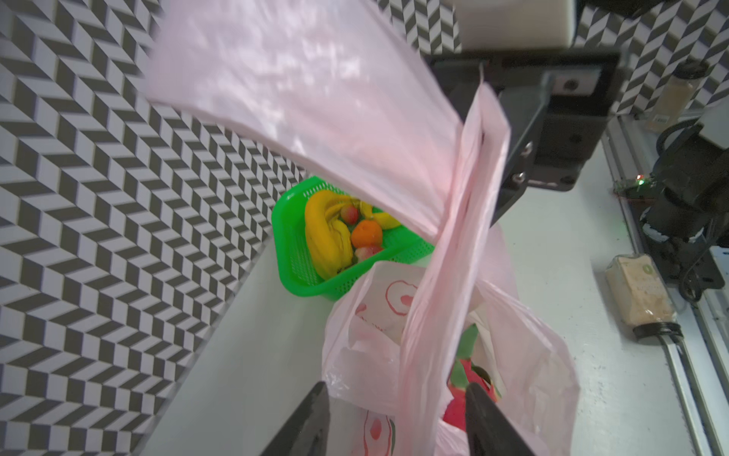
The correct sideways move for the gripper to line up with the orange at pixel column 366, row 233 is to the left.
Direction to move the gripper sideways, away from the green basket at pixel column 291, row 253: right.
